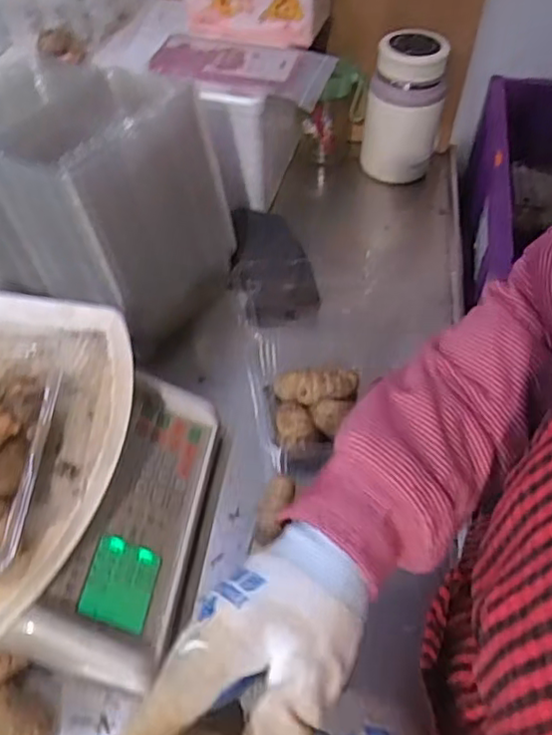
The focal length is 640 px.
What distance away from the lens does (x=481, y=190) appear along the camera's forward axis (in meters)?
0.88

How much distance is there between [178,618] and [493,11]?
82.9 cm

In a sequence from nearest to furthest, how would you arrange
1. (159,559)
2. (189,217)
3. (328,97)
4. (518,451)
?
(518,451)
(159,559)
(189,217)
(328,97)

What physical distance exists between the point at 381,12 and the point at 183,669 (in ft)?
3.13

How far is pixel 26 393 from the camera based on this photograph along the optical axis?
0.47 metres

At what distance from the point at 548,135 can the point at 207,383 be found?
580 millimetres

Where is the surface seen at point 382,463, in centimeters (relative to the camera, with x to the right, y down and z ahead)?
(5.6, 5.0, 34.6)

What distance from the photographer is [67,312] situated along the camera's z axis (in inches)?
22.37

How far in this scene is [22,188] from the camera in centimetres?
55.4

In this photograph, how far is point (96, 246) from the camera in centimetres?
55.6

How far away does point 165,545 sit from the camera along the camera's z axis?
522 millimetres

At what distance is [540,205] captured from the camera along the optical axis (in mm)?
802

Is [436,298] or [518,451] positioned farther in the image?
[436,298]

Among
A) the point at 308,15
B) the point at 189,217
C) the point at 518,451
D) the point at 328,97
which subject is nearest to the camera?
the point at 518,451

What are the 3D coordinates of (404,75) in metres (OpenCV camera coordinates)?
(0.157, -0.359, 0.773)

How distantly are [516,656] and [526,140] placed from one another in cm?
77.8

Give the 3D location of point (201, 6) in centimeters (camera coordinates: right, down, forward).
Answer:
(-9.2, -44.6, 76.5)

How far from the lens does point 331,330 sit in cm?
70.2

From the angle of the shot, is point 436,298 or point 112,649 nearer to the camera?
point 112,649

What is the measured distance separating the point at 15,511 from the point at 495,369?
0.983ft

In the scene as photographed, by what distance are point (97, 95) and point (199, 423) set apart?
43.3 cm

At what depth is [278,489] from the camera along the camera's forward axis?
56.4cm

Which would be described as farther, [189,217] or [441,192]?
[441,192]
